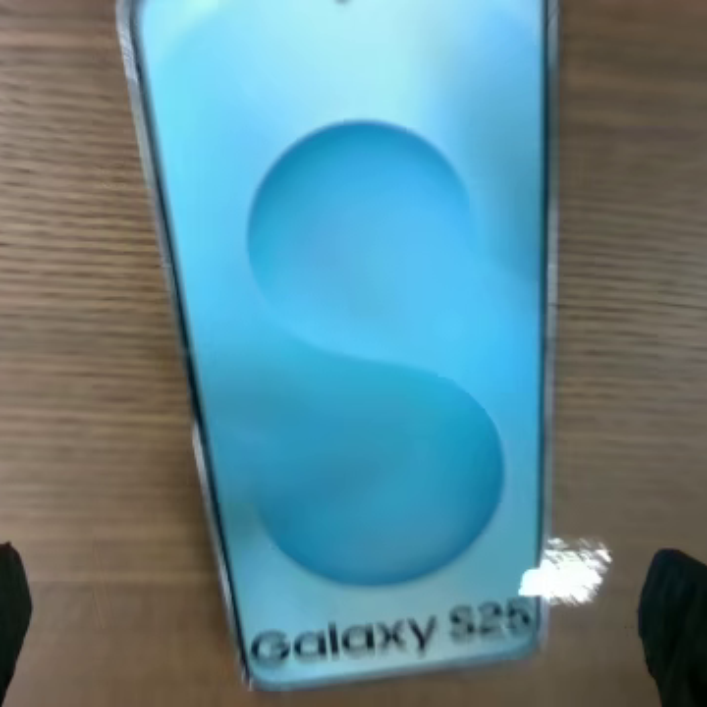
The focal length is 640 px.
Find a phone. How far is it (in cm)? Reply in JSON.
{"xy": [340, 116], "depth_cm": 10.7}
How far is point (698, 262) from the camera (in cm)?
13.0
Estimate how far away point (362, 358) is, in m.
0.12
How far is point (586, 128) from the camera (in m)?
0.12
